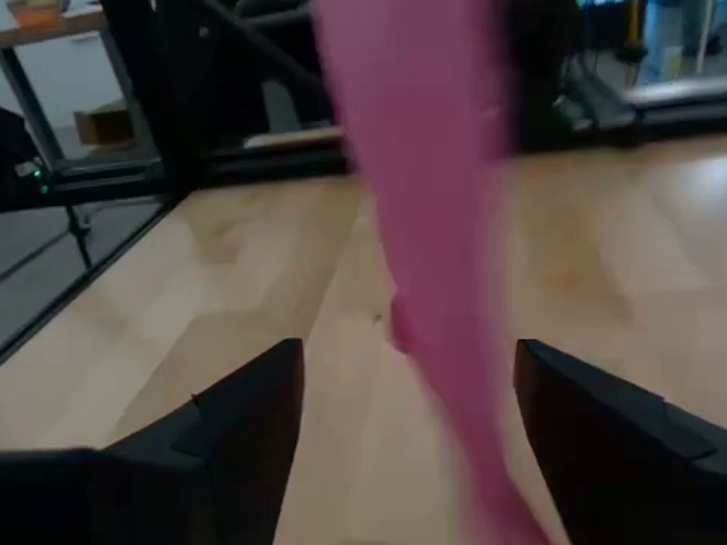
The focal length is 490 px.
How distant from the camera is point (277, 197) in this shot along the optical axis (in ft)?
1.560

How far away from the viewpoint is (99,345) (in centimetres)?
31.3

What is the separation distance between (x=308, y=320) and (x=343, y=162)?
25.0 cm

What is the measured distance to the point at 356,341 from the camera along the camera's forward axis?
270 mm

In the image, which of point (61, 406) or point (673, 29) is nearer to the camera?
point (61, 406)

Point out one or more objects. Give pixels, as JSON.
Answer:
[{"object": "hanging bandage", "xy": [426, 227]}]

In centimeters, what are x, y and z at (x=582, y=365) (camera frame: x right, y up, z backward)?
(4.0, -1.7, -9.0)

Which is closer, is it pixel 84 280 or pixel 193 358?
pixel 193 358

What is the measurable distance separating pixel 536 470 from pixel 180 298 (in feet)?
0.844

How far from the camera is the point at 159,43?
470 millimetres

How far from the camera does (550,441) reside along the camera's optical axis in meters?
0.088

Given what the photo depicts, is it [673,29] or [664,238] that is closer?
[664,238]

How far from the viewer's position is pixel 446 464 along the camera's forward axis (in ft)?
0.640

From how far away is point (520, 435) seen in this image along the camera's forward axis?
0.200 m

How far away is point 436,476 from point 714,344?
14.3 cm

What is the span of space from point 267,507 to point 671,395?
0.620 ft

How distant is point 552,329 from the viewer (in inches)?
9.87

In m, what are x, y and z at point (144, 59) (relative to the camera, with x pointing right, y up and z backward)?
(-0.214, 0.207, -0.475)
